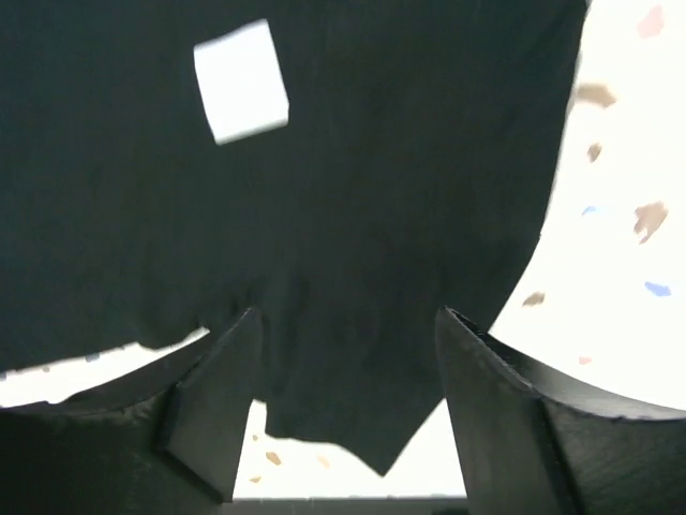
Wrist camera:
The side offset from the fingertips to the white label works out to 6.2 cm to the left.
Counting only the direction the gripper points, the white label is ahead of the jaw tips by 15.3 cm.
